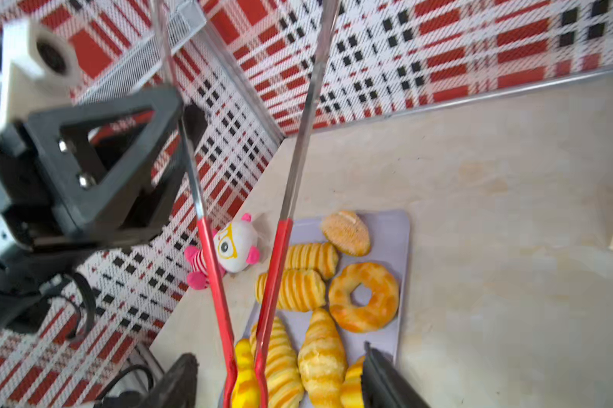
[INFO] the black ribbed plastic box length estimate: No black ribbed plastic box visible.
[INFO] seeded bun (x, y): column 346, row 233
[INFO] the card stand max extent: Not in the image.
